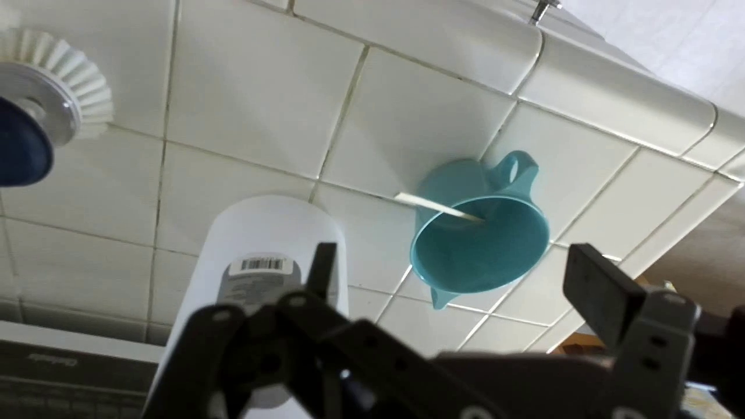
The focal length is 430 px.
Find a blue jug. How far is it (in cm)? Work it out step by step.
Position in the image: (472, 256)
Edge pixels: (464, 159), (487, 290)
Size in the image = √((487 - 464)² + (290 - 159)²) = 133 px
Real size ≈ 10.1 cm
Distance = focal length × real size / size in the image = 430 × 10.1 / 133 = 32.7 cm
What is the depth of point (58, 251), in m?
0.366
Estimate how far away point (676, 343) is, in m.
0.091
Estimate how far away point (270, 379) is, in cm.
11.5
